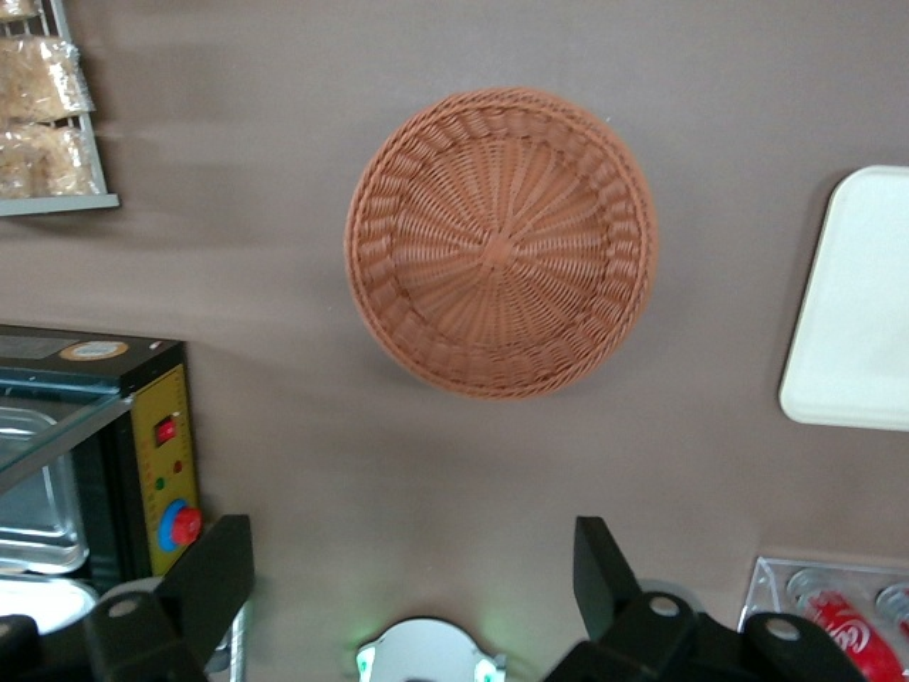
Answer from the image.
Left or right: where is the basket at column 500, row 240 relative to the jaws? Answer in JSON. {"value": "right"}
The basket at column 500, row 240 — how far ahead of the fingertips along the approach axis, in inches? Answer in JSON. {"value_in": 16.2}
